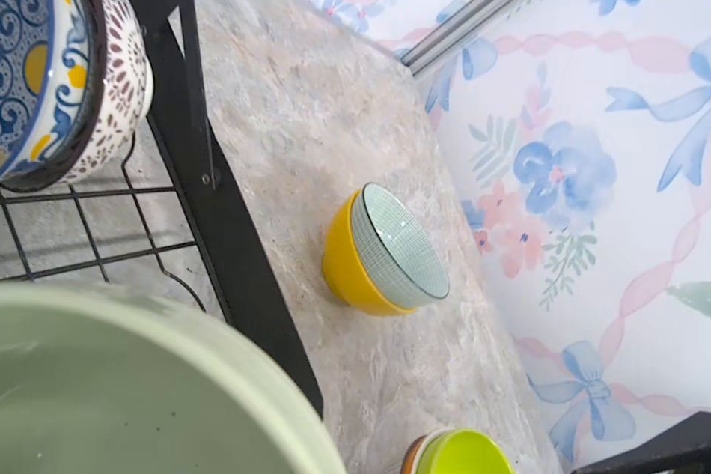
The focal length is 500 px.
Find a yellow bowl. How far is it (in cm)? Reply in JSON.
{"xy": [345, 272], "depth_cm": 40.7}
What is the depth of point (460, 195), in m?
0.819
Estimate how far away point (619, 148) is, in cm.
68.8
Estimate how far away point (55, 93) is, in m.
0.188
